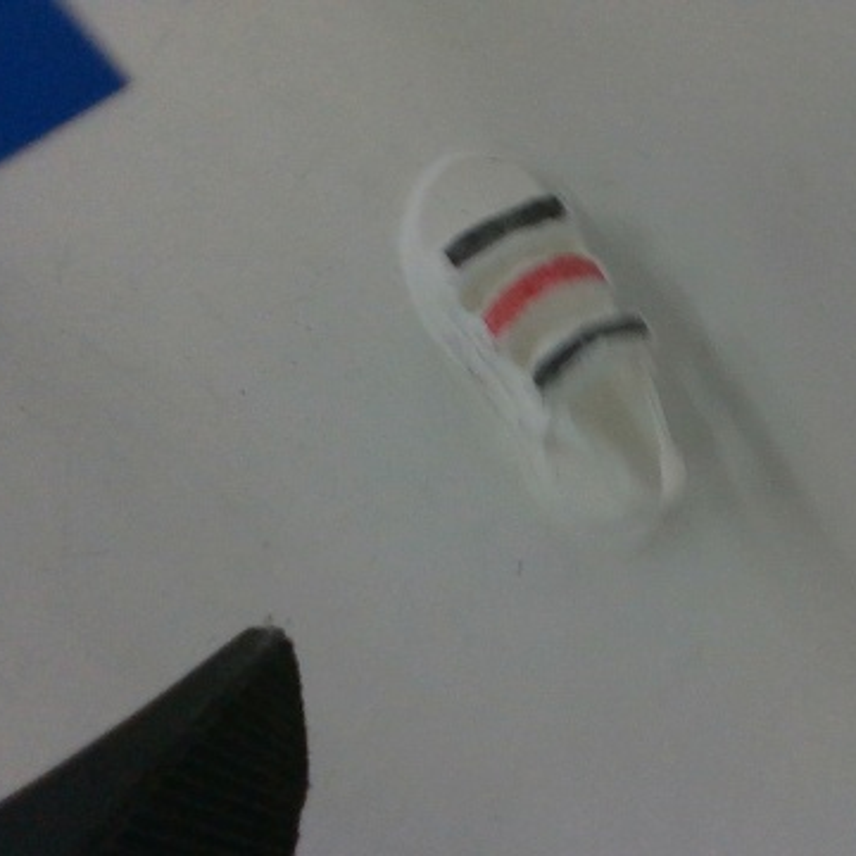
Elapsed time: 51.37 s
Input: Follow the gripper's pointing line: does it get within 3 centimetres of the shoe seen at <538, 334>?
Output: yes
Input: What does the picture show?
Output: A white shoe with two black stripes and one red stripe lies on a pale surface, with a dark gripper tip and a blue patch at the edges.
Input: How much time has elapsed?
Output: The elapsed time is 51.37 s.
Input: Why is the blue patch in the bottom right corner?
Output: It's in the top left corner.
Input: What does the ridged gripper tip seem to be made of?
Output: Plastic or rubber.
